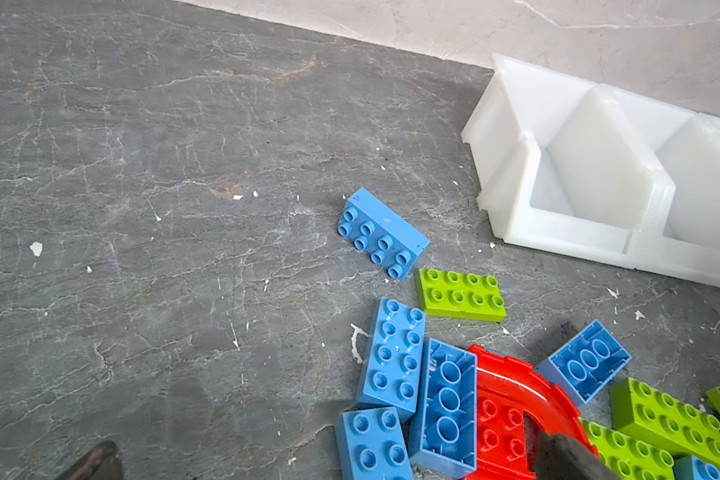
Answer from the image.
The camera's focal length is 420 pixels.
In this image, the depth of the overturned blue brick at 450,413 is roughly 24.1 cm.
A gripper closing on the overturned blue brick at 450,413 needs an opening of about 3.4 cm.
